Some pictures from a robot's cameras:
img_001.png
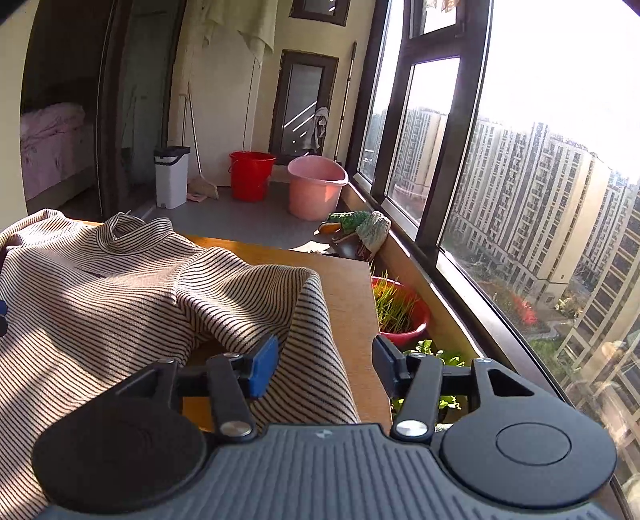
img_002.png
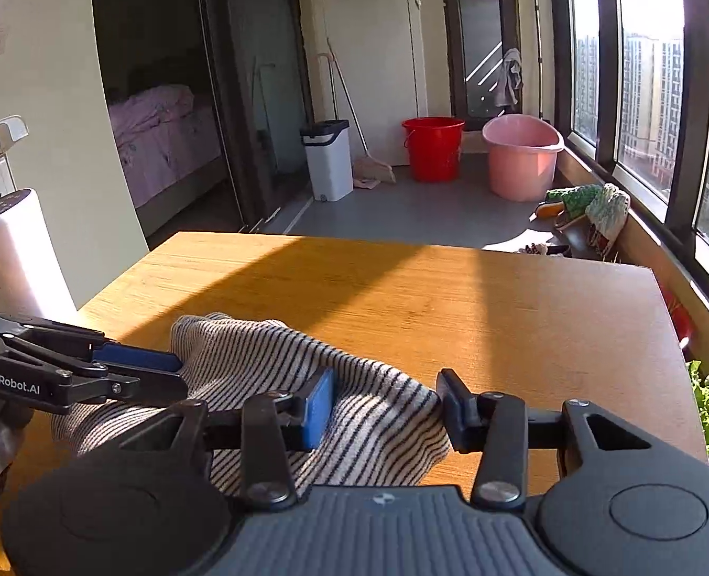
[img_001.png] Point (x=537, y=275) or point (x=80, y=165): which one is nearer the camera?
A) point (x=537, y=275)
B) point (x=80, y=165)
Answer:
A
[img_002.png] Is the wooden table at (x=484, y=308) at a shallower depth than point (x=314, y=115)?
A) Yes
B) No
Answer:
A
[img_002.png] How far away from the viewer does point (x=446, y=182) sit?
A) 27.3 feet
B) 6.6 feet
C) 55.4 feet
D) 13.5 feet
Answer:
B
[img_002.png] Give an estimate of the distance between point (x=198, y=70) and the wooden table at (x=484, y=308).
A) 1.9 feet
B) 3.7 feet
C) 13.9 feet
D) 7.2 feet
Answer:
D
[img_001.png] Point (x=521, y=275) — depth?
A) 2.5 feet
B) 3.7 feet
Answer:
A
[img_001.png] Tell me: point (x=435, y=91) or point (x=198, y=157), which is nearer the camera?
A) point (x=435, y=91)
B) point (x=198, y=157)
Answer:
A
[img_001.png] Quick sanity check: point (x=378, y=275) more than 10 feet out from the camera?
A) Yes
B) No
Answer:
B
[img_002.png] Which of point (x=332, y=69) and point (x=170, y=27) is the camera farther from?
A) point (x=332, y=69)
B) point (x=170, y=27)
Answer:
A
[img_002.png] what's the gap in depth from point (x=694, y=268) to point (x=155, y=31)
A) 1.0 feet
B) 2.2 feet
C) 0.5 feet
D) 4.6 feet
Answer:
B
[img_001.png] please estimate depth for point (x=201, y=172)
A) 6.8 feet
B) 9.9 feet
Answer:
A
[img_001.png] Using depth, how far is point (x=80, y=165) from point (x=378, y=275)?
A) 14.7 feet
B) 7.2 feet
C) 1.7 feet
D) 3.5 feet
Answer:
B
